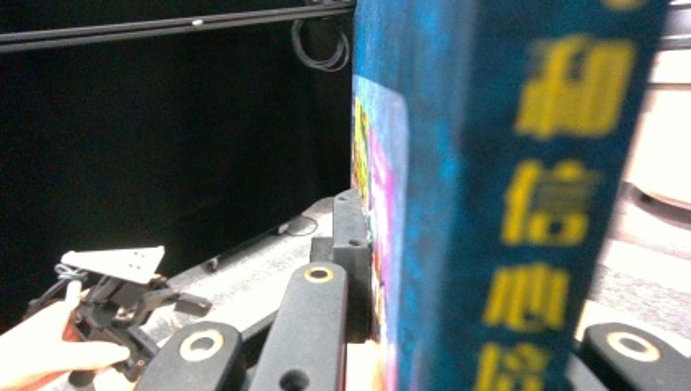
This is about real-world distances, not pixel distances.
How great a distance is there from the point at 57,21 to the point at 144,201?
0.591 meters

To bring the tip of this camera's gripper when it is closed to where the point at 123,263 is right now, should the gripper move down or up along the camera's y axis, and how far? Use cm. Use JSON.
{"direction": "down", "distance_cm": 6.2}

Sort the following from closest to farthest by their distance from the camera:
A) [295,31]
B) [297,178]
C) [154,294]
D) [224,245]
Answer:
[154,294]
[295,31]
[224,245]
[297,178]

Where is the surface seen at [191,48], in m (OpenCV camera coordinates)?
(-0.525, -0.507, 1.208)

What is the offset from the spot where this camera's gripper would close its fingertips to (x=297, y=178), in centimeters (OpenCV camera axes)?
(-23.7, -9.0, 161.1)

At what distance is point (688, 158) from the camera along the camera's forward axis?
1.116 m

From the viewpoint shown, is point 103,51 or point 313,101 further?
point 313,101

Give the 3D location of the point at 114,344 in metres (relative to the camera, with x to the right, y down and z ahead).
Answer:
(-0.227, 0.148, 0.347)

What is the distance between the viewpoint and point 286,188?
5.560 ft

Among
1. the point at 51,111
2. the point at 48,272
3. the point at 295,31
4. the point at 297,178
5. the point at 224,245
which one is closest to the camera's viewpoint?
the point at 51,111

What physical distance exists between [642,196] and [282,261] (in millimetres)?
1809

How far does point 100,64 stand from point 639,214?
2225mm

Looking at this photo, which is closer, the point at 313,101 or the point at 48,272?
the point at 48,272

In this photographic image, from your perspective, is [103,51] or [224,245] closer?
[103,51]

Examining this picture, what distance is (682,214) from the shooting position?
61.98 inches

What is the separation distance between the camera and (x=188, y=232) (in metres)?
1.438

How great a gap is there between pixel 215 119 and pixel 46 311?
1.105m

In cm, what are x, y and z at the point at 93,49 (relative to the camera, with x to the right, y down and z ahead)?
(-73.9, -43.1, 103.5)

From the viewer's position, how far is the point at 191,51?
1.211 m

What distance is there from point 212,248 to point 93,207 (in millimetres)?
491

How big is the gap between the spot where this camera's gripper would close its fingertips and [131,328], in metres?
0.366

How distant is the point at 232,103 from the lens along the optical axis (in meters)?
1.372

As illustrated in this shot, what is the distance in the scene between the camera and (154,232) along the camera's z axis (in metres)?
1.341

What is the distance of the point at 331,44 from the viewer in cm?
154.0

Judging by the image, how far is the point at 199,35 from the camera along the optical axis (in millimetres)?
1211

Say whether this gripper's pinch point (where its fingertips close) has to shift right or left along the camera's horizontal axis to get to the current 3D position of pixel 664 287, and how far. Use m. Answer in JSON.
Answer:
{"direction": "right", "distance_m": 1.109}

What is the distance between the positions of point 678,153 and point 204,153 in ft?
5.360
